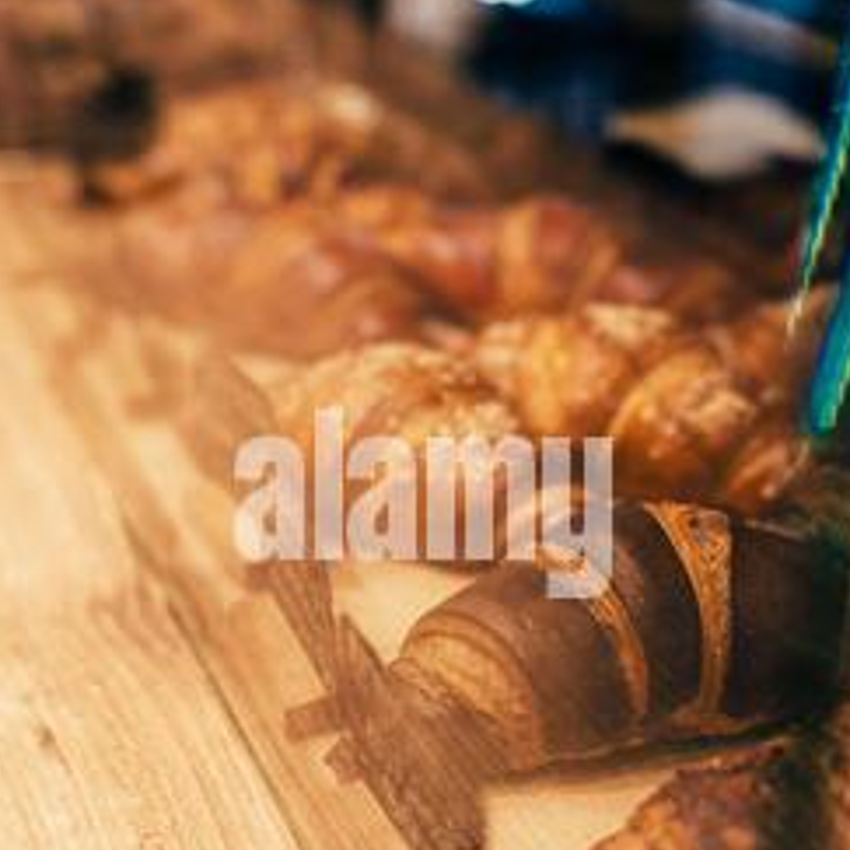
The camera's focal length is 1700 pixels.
Input: Could you tell me how far apart the croissant near <281, 152> and point <390, 522> really are? In cm, please. Reply in plain English.
Output: The distance is about 25.5cm.
Input: Compared to the golden brown croissant near <533, 257>, how much farther from the lens is the croissant near <281, 152>? In cm, please. Reply in plain English.
Output: Depth difference is 10.9cm.
Input: How far back from the lens is point <194, 771>? In cm, please. Reply in plain English.
Output: Roughly 41.4cm from the viewpoint.
Input: What's the depth of point <390, 522> in this frame? In cm, please. Reply in plain English.
Output: It's about 43.8cm away.
Input: Tell me how far into the scene point <320, 250> sits, measured from the camera. In cm, please. Reply in plain English.
Output: Point <320, 250> sits about 54.3cm away.
Input: In this picture, how far from the camera is point <323, 299>? In cm, please. Reply in plain English.
Output: The camera is 52.5cm from point <323, 299>.
